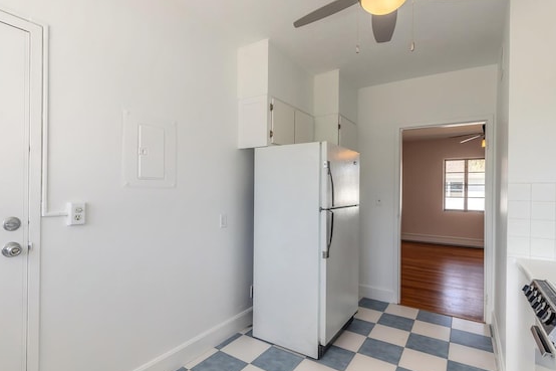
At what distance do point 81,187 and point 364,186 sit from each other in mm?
2963

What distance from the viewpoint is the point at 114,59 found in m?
1.73

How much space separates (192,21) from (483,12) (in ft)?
6.98

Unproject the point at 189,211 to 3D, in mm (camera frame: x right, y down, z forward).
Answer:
(-675, 200, 2159)

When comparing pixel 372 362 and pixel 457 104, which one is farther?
pixel 457 104

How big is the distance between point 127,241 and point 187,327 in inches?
33.2

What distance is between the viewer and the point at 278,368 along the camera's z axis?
2.06m

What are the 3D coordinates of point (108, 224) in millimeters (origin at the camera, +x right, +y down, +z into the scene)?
(-1009, 235, 1690)

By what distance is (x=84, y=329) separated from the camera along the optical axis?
5.20 ft

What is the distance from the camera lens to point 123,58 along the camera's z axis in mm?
1776

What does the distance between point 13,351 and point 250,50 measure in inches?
101

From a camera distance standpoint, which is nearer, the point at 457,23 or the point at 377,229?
the point at 457,23

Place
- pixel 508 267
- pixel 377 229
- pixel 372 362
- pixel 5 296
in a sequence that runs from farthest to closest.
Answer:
pixel 377 229 → pixel 372 362 → pixel 508 267 → pixel 5 296

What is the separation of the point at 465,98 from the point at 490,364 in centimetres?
248

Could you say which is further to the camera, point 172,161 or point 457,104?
point 457,104

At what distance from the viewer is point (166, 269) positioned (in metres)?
2.00

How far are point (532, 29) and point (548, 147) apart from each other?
0.72 m

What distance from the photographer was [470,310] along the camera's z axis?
3123 millimetres

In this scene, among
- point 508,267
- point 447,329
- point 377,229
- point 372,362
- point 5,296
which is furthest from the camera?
point 377,229

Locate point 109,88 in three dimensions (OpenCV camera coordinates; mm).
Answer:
(-999, -571, 1695)

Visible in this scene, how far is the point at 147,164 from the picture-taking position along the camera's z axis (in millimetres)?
1869

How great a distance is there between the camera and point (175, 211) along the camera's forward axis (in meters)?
2.05

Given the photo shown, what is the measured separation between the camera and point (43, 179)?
142cm
